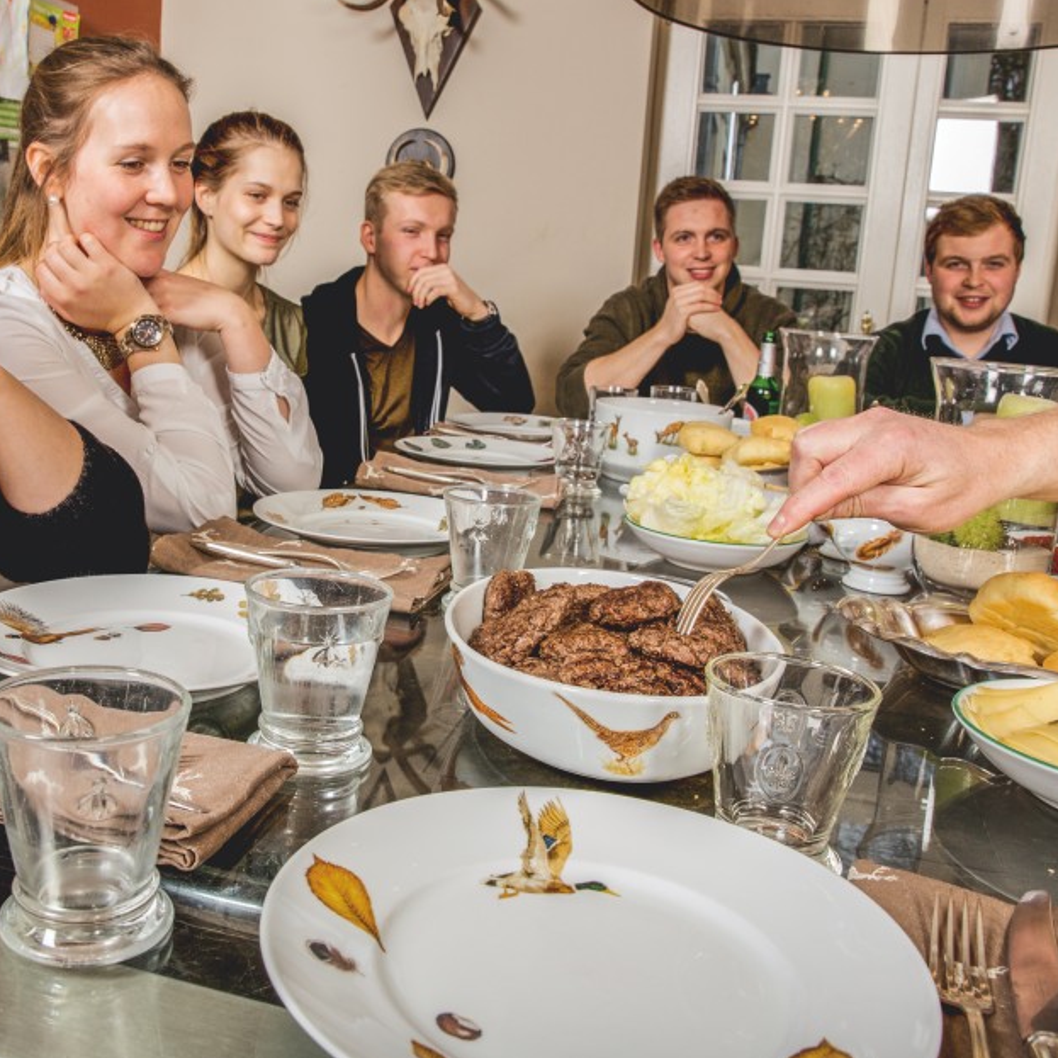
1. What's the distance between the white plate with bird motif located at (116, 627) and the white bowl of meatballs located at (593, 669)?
40.2 cm.
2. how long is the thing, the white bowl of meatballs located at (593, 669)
21.4 cm.
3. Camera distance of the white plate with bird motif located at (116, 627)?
108.5 cm.
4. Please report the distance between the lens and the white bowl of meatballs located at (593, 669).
87.4 cm.
